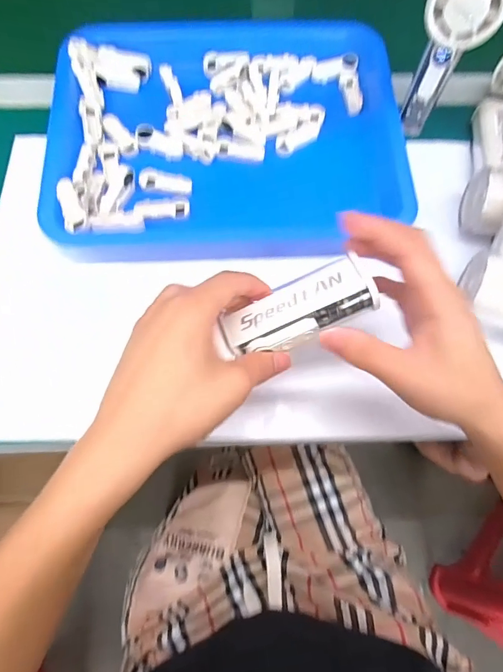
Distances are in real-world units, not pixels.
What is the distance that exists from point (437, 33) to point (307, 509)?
1.440ft

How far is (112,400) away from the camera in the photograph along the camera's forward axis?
0.216m

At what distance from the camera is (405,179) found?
380mm

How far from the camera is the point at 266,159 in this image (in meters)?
0.414

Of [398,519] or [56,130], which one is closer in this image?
[56,130]

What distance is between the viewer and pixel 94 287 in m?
0.444

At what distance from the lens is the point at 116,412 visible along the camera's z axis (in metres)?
0.212

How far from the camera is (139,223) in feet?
1.223

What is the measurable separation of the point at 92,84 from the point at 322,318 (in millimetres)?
354

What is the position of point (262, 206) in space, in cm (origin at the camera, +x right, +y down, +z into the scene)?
(1.1, -13.0, 41.7)

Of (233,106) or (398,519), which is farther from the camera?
(398,519)

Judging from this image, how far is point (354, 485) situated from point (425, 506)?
2.331 ft

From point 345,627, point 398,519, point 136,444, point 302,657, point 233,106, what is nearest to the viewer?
point 136,444

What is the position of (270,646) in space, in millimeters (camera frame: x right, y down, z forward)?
(16, 274, 367)

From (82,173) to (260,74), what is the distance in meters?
0.215

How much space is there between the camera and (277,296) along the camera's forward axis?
0.277m

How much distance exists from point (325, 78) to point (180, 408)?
0.415m

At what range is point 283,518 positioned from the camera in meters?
0.429

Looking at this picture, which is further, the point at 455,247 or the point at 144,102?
the point at 144,102

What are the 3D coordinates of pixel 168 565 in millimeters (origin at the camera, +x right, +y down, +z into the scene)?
(-91, 251, 455)

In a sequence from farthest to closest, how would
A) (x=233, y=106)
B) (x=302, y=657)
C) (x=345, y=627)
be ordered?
(x=233, y=106) → (x=345, y=627) → (x=302, y=657)

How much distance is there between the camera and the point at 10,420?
0.371 m

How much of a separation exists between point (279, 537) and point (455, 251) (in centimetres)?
33.6
